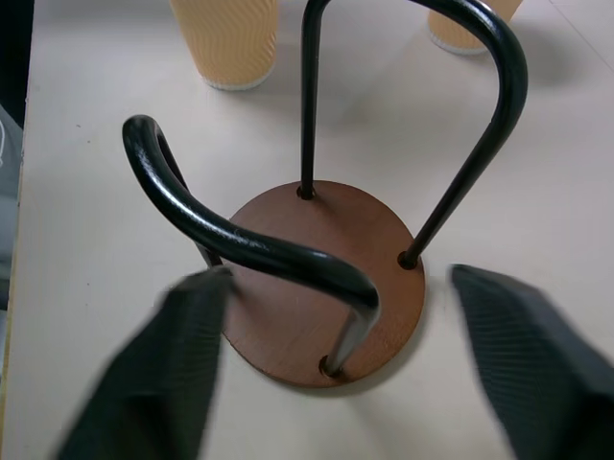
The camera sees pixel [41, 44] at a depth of 10.5 in.
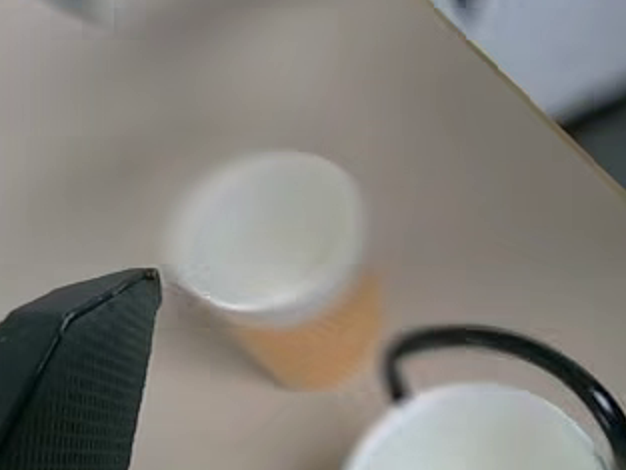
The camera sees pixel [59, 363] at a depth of 2.8 in.
